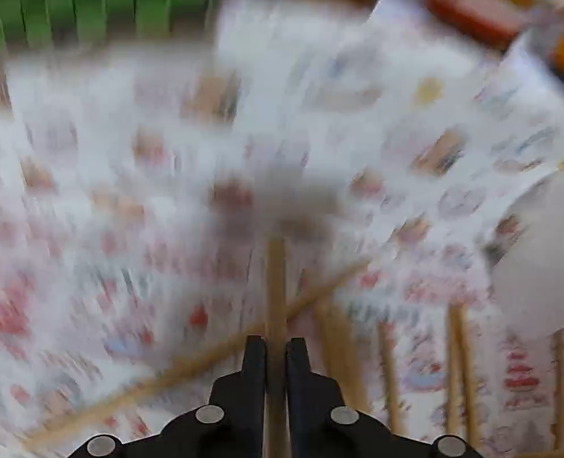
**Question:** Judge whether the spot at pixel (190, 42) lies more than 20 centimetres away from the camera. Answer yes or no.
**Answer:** No

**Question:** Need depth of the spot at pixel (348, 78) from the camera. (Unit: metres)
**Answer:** 0.162 metres

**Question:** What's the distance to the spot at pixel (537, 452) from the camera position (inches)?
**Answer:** 6.0 inches

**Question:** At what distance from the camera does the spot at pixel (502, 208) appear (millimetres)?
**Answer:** 232 millimetres

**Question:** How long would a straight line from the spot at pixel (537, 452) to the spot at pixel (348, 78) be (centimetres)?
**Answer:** 26.5 centimetres

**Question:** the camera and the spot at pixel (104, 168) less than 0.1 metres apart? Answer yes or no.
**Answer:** No

